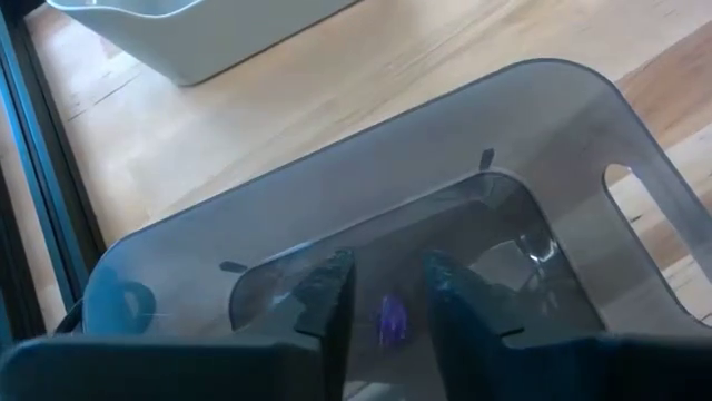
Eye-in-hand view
How far in front of the end effector tip, along its axis, is the purple trinket seen at (391, 318)? Give it in centimetres. Format: JSON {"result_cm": 5.4}
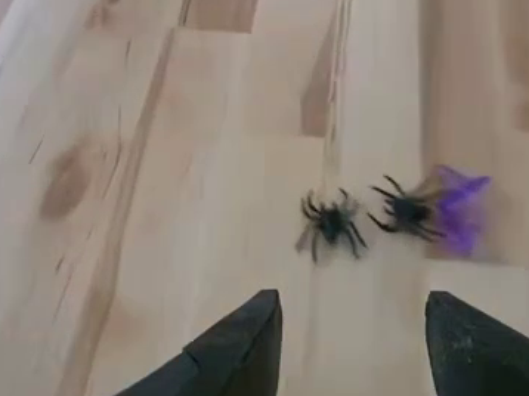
How far in front of the end effector tip, along its axis, is the purple trinket seen at (460, 206)? Give it in centimetres. Format: JSON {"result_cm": 10.3}
